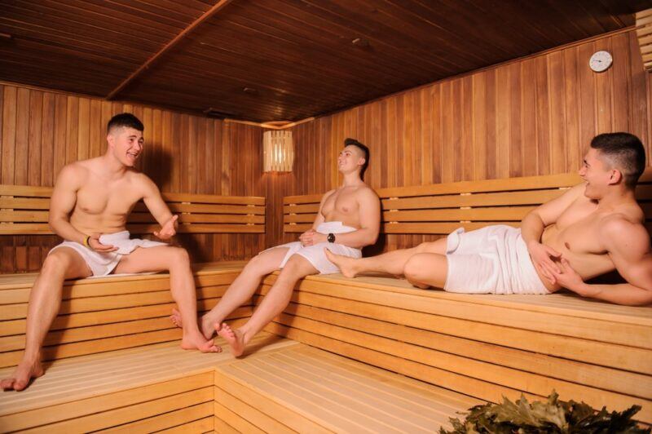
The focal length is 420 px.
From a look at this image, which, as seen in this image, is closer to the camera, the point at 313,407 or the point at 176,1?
the point at 313,407

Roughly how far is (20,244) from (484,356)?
11.3 ft

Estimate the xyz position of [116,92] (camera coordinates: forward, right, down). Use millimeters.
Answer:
(3473, -1738, -1033)

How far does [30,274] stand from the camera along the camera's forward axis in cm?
315

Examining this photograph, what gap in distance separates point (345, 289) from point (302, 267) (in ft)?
1.25

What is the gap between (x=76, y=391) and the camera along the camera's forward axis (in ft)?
6.24

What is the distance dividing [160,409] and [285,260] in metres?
1.15

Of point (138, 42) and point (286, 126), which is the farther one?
point (286, 126)

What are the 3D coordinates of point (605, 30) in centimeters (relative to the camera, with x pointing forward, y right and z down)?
(236, 158, -105)

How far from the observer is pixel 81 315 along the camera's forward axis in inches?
97.8

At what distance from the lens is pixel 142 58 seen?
2840mm

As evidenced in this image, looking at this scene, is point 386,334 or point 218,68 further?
point 218,68

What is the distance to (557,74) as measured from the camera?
103 inches

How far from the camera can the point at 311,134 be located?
431 centimetres

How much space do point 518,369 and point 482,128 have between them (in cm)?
183

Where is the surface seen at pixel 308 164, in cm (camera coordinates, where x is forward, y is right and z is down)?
(434, -18, -55)

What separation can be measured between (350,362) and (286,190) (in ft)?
8.44

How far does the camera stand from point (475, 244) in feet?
7.14

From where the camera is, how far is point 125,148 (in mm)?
2807

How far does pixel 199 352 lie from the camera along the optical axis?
97.7 inches

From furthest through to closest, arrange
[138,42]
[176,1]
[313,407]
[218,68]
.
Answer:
[218,68]
[138,42]
[176,1]
[313,407]

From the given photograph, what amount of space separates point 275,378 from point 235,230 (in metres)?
2.53

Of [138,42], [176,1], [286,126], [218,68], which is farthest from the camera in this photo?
[286,126]
